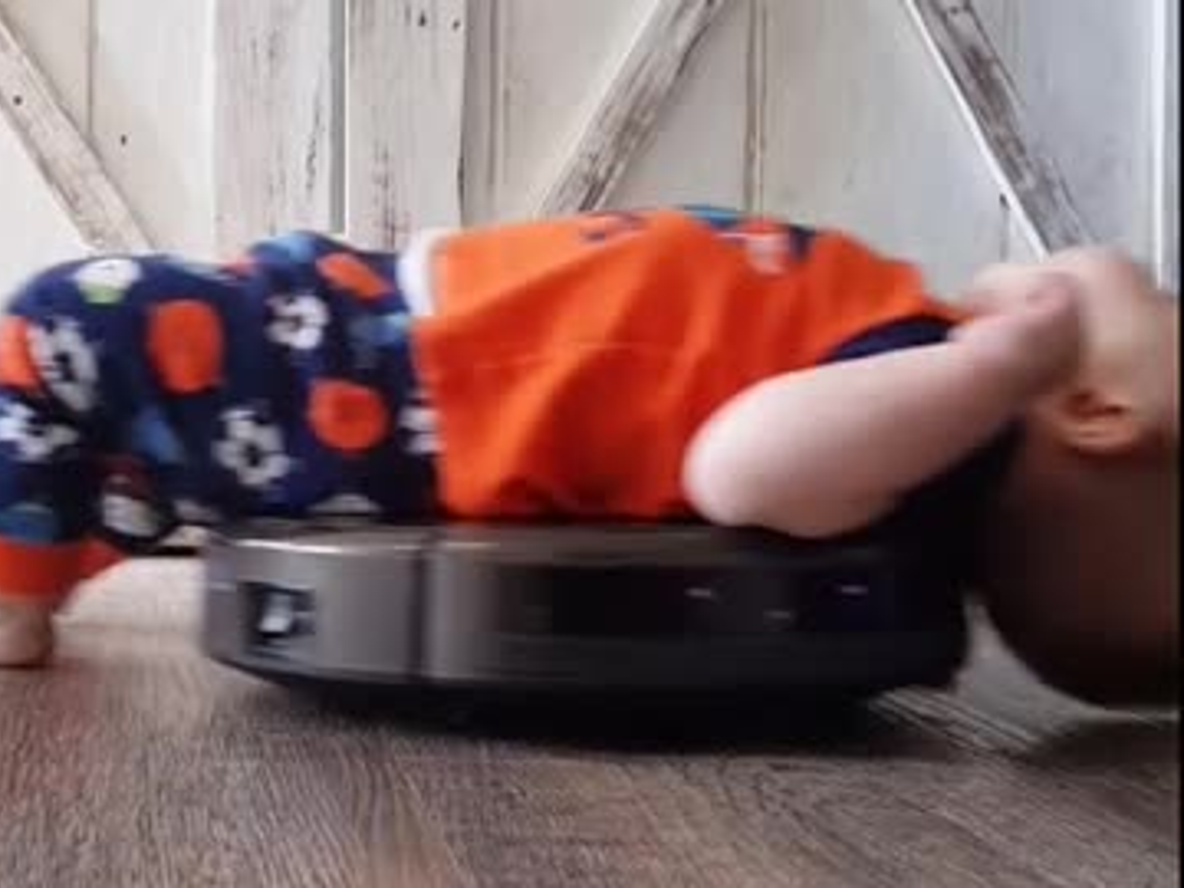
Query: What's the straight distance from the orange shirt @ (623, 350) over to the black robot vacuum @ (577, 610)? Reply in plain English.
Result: Estimated: 0.16 metres.
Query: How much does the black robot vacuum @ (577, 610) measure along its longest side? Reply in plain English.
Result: Approximately 0.32 metres.
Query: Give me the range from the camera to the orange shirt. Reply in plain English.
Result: Estimated at 1.45 metres.
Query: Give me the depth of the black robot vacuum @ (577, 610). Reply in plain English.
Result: Somewhere near 1.34 metres.
